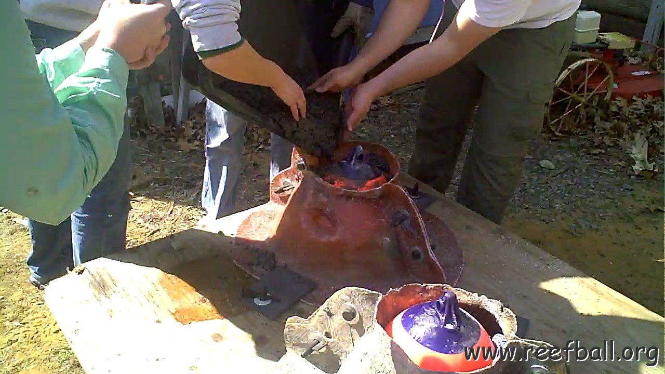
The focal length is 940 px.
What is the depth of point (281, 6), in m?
1.912
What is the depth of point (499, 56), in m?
2.094
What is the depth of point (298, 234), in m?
1.774
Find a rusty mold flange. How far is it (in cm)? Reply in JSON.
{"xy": [346, 231], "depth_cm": 174.4}
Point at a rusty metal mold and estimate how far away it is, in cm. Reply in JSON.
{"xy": [380, 353], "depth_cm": 139.6}
